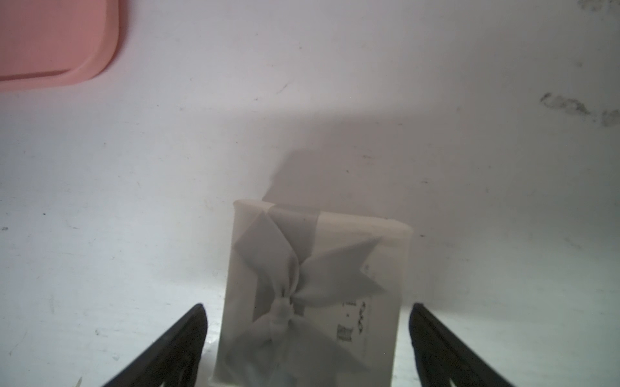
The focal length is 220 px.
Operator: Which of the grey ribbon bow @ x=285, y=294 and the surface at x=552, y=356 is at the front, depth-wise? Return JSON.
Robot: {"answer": "grey ribbon bow @ x=285, y=294"}
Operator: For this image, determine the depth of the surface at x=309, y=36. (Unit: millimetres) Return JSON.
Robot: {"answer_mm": 123}
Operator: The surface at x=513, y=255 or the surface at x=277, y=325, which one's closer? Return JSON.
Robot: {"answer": "surface at x=277, y=325"}
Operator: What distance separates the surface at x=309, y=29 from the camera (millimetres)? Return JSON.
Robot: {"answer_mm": 123}
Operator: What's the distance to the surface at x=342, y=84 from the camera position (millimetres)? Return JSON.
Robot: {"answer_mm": 122}
